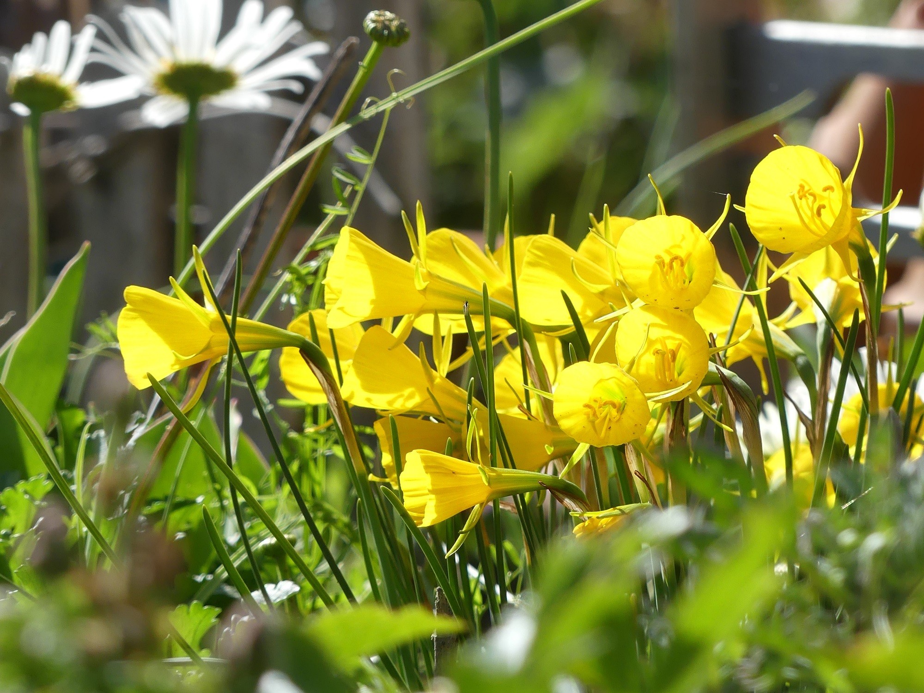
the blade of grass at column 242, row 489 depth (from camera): 10.1 in
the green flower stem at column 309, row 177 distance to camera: 12.8 in
